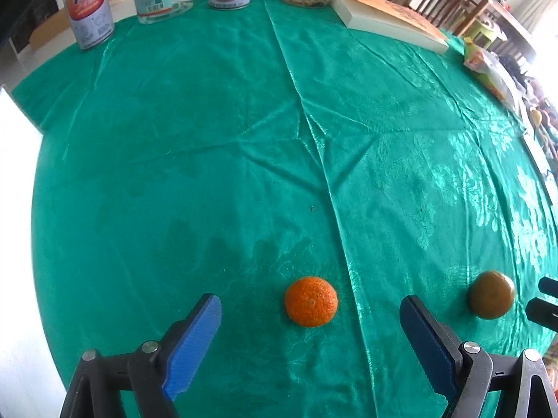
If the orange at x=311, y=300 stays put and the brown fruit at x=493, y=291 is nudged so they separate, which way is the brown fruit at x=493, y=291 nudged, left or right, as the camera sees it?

right

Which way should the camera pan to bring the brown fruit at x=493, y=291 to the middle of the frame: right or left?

right

